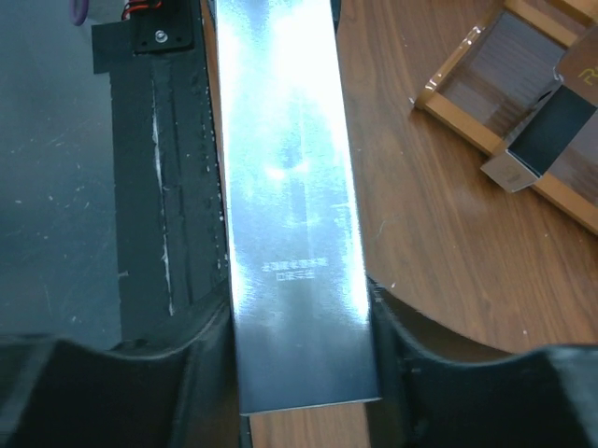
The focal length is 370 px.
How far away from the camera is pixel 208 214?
38.6cm

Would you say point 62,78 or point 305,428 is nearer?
point 305,428

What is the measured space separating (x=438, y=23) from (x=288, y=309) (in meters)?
0.471

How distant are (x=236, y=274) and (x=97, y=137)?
38.4 centimetres

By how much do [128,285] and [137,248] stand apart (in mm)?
37

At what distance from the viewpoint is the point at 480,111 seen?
414 millimetres

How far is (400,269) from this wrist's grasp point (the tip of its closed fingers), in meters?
0.250

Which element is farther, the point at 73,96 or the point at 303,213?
the point at 73,96

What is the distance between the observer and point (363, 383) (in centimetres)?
9.6

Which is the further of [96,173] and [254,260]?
[96,173]

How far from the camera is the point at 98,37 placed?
0.426m

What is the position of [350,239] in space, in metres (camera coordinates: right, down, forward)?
(0.012, 0.003, 0.101)

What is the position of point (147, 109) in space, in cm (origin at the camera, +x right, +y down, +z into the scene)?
(-17.8, -13.4, 40.7)

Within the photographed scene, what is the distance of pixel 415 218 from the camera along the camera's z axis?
0.390m

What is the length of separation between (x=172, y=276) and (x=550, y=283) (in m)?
0.388

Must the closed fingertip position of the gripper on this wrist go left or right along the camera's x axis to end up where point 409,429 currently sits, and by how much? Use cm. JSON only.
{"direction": "right", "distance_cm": 2.0}

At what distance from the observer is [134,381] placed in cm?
4.7

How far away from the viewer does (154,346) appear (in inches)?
2.73

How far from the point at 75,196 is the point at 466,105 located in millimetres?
441

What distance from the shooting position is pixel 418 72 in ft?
1.407

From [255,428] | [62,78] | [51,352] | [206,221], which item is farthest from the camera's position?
[62,78]

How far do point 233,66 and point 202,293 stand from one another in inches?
11.51

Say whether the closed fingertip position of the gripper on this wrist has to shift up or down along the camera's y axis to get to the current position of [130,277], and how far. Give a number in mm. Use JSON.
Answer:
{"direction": "down", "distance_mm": 30}

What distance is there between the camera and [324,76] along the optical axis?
0.110 metres

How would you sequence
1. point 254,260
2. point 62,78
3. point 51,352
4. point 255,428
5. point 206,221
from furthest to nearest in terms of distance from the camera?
point 62,78 → point 206,221 → point 255,428 → point 254,260 → point 51,352

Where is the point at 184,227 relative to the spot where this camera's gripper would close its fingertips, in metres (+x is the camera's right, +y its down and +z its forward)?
(-0.125, -0.020, 0.231)

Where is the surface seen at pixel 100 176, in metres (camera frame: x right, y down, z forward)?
(-0.220, -0.057, 0.389)
